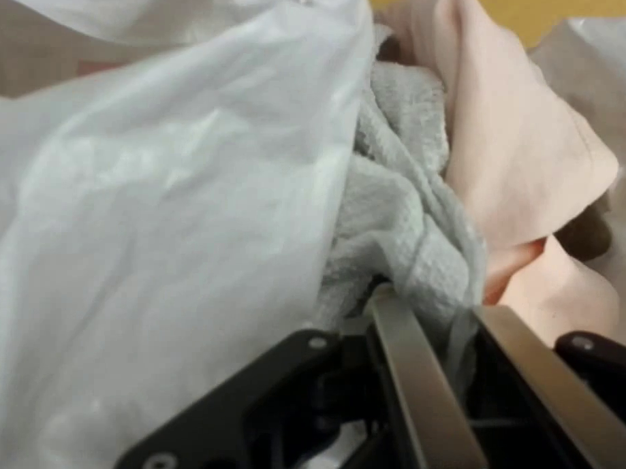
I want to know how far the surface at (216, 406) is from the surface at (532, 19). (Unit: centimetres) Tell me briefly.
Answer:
approx 43 cm
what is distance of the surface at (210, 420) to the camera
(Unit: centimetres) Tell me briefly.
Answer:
9 cm from the camera.
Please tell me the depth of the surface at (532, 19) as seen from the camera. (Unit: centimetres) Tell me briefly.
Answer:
Looks like 41 cm.
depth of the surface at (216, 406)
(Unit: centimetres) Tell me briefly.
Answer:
9 cm or so.
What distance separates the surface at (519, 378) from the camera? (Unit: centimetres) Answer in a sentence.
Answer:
I'd estimate 10 cm.
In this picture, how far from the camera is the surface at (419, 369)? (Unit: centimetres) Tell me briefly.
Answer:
10 cm.
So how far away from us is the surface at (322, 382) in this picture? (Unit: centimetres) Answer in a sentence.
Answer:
It's roughly 11 cm from the lens.
